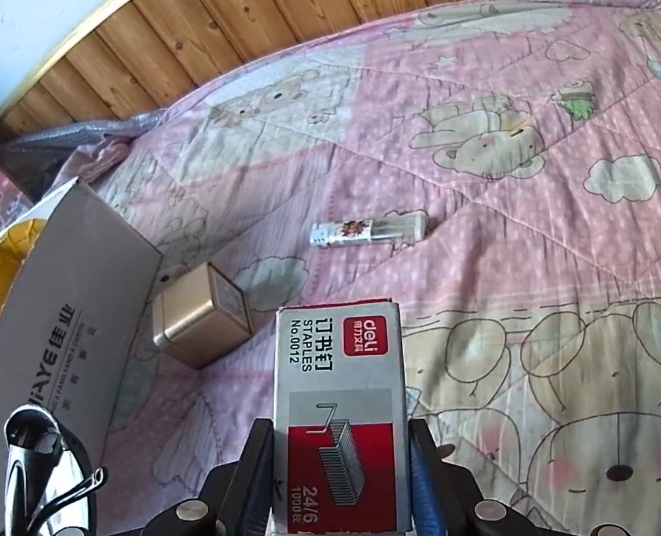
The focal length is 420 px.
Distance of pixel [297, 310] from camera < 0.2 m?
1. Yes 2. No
1.
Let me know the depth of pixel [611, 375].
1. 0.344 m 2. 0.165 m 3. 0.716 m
2.
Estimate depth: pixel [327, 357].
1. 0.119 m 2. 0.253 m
1.
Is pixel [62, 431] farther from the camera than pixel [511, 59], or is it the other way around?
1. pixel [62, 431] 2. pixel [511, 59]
2.
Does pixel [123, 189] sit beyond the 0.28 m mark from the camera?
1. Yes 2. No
1.
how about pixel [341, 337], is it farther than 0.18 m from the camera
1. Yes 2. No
2.
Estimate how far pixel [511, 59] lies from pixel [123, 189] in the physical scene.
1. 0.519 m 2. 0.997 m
1.
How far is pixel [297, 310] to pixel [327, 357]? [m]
0.019 m.
